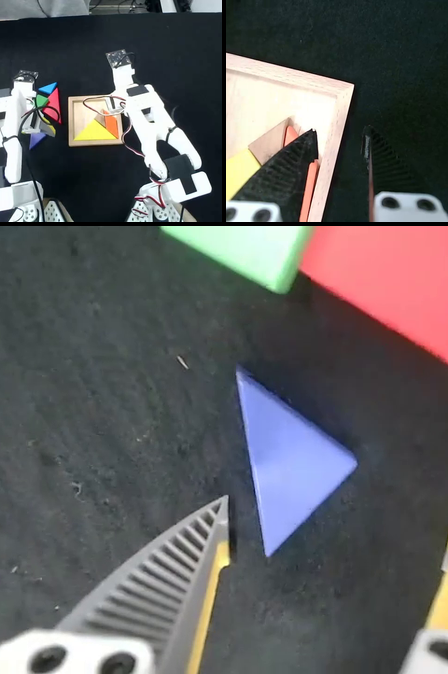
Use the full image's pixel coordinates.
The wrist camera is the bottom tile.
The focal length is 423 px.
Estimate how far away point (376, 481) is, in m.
0.15
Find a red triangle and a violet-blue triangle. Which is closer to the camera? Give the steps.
Red triangle: at (397, 277), depth ≈ 11.4 cm
Violet-blue triangle: at (289, 460), depth ≈ 13.4 cm
Comparison: 11.4 < 13.4
Closer to the camera: red triangle
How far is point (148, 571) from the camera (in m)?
0.10
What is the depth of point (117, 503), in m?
0.15
